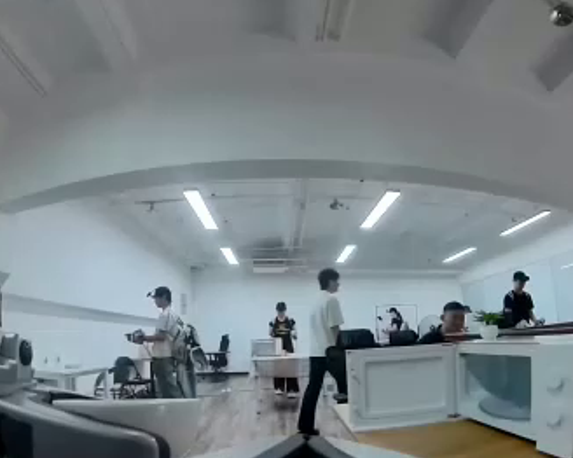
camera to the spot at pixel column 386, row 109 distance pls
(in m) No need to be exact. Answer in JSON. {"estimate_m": 1.91}
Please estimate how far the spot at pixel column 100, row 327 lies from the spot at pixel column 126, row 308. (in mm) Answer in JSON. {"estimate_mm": 651}
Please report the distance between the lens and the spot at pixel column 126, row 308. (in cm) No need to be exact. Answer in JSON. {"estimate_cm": 377}
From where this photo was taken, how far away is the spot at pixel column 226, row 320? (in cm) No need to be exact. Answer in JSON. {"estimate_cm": 508}
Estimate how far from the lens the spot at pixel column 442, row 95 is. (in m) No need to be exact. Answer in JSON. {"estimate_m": 2.02}
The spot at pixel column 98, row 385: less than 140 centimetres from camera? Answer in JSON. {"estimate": false}
